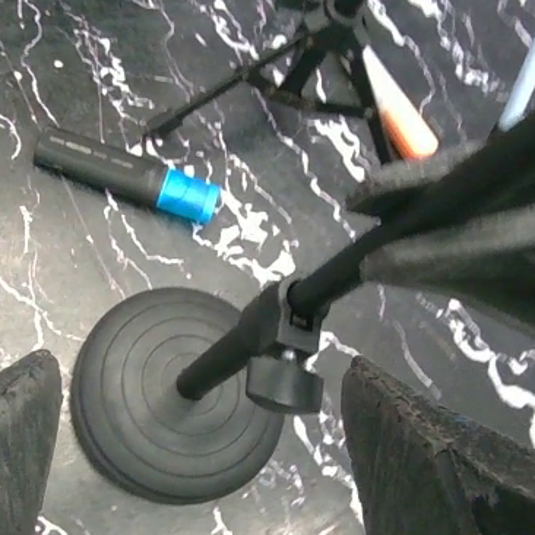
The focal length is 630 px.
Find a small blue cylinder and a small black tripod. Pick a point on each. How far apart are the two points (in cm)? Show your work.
Small blue cylinder: at (187, 198), depth: about 36.0 cm
Small black tripod: at (331, 29), depth: about 35.1 cm
Offset across the image: about 12.3 cm
Depth offset = 36.0 - 35.1 = 0.9 cm
Straight-line distance = sqrt(offset across the image^2 + depth offset^2) = sqrt(12.3^2 + 0.9^2) = 12.3 cm
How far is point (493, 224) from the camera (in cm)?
13.9
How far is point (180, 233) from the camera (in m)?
0.369
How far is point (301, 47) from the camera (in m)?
0.369
